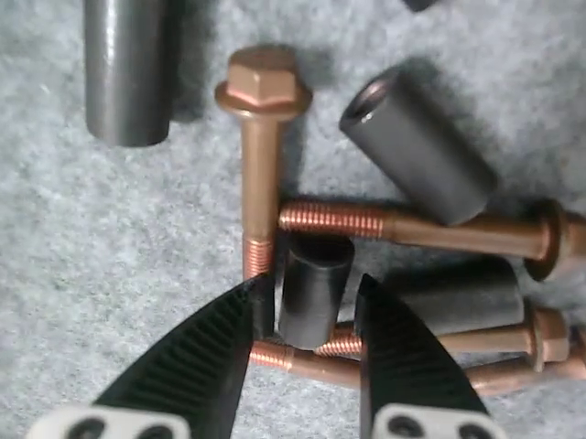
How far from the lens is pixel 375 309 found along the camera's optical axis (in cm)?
10.5

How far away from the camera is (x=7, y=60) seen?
0.097 meters

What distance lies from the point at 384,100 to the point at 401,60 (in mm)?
17

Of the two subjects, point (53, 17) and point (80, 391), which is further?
point (80, 391)

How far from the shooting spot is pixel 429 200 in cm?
9.3

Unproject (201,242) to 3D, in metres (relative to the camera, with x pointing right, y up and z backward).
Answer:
(-0.030, -0.007, -0.125)

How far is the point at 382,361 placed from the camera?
89mm

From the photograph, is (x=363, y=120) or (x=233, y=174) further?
(x=233, y=174)

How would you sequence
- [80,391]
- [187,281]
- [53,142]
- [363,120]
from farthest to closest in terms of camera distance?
[80,391] → [187,281] → [53,142] → [363,120]

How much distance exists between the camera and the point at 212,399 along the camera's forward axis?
0.276 feet

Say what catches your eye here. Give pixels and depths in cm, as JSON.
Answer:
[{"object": "short black sleeve", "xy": [316, 291], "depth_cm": 10.7}]

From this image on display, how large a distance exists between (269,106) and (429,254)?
0.066 m

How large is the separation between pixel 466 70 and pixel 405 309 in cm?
5.8

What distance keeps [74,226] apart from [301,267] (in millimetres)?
72

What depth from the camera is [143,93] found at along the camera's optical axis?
84 mm

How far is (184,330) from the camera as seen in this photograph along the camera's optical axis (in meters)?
0.100

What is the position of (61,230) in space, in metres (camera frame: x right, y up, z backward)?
(-0.073, -0.003, -0.127)

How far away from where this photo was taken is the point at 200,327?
0.101 meters
